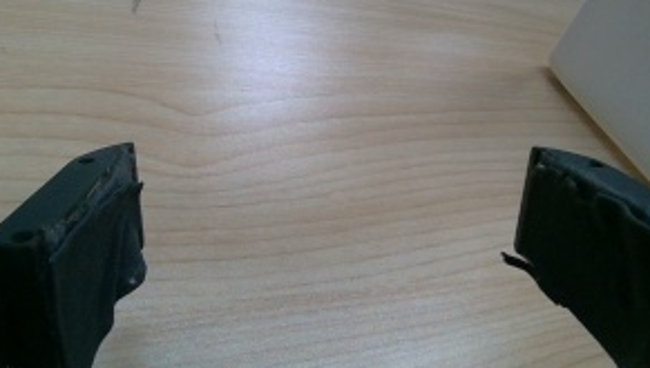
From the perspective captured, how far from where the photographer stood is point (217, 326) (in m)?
0.124

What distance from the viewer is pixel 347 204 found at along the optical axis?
166 millimetres

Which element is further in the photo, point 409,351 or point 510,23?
point 510,23

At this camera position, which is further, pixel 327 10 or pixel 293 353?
pixel 327 10

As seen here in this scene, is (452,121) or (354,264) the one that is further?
(452,121)

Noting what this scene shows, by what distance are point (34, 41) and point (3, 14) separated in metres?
0.023

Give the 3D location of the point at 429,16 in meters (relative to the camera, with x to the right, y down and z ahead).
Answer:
(0.060, -0.096, 0.281)

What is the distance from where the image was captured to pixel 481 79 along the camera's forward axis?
0.814 ft

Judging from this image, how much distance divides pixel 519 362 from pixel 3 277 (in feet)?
0.436

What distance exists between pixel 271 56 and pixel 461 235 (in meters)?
0.110

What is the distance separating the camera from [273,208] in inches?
6.12

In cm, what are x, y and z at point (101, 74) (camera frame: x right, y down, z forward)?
(-8.5, -4.2, 17.6)

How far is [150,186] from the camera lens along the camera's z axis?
0.148 metres

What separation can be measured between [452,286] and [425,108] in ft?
0.295

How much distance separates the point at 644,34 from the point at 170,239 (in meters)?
0.216

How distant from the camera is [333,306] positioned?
13.8cm

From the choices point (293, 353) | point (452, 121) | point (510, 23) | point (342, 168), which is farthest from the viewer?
point (510, 23)

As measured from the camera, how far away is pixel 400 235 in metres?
0.163

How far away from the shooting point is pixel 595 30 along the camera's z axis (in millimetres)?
242

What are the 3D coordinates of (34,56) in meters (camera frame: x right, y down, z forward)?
(-0.110, -0.048, 0.172)

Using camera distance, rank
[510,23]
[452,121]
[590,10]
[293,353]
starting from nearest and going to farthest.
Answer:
[293,353], [452,121], [590,10], [510,23]

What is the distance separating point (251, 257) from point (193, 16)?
132 mm

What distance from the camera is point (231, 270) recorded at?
0.136 metres
